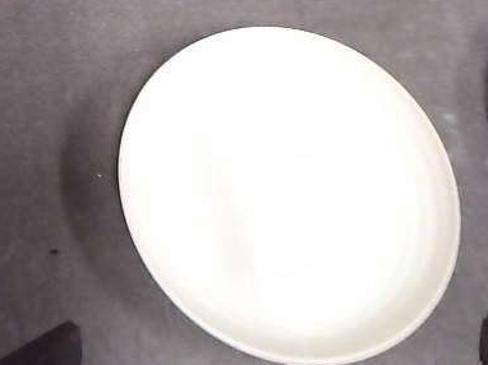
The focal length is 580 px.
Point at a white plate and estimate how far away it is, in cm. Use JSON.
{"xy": [289, 195], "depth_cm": 34.3}
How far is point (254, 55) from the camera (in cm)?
35.6
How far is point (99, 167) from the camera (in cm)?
31.8
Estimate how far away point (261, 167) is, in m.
0.344
